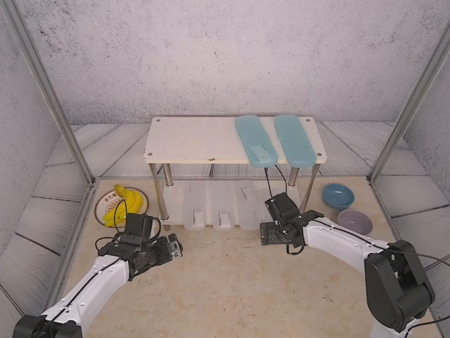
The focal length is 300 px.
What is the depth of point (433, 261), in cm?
94.7
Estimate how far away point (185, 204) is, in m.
1.064
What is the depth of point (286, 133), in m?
0.869
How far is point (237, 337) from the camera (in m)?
0.838
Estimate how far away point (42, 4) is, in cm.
80.0
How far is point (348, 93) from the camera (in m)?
0.998
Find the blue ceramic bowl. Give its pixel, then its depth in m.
(337, 195), 1.148 m
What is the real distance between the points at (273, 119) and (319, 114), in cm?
25.0
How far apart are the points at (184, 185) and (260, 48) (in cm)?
52.2
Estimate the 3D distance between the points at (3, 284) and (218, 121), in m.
0.729
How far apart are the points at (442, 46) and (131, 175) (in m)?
1.139
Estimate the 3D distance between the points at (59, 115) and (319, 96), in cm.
88.0
